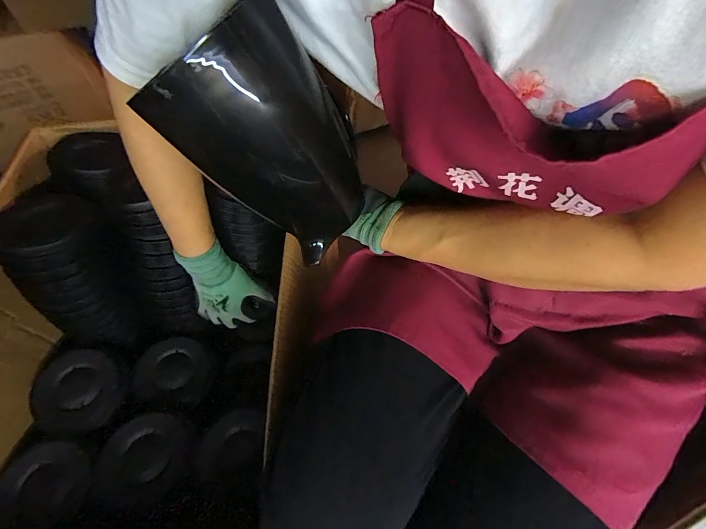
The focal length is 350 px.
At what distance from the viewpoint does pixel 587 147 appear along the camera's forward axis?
18.6 centimetres

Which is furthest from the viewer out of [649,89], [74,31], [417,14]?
[74,31]

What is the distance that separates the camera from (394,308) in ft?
1.067

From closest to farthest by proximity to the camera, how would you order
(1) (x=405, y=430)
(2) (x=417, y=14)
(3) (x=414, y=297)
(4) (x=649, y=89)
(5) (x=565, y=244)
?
(4) (x=649, y=89) < (2) (x=417, y=14) < (5) (x=565, y=244) < (1) (x=405, y=430) < (3) (x=414, y=297)

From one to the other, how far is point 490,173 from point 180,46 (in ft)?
0.850

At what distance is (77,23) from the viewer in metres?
1.208

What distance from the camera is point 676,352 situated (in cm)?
28.2

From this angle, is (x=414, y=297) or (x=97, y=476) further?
(x=97, y=476)

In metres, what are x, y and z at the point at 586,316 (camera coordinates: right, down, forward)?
(0.210, 0.047, 0.310)

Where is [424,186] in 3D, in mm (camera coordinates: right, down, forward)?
(78, -86, 378)

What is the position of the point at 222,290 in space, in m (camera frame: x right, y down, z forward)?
(-0.180, 0.036, 0.477)

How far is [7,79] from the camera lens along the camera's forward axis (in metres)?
1.029

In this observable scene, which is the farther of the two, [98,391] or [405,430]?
[98,391]

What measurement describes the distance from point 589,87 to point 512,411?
0.256 m

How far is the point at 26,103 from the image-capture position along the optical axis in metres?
1.104

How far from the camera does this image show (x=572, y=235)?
0.237 meters

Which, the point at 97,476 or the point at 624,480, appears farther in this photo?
the point at 97,476

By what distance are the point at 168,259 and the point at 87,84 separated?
47.07 inches

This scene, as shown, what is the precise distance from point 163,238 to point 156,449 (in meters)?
0.286

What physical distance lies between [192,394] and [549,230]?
0.523 metres

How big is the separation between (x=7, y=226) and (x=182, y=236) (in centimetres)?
23.5

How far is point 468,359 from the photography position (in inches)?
12.92

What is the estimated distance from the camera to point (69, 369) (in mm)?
518
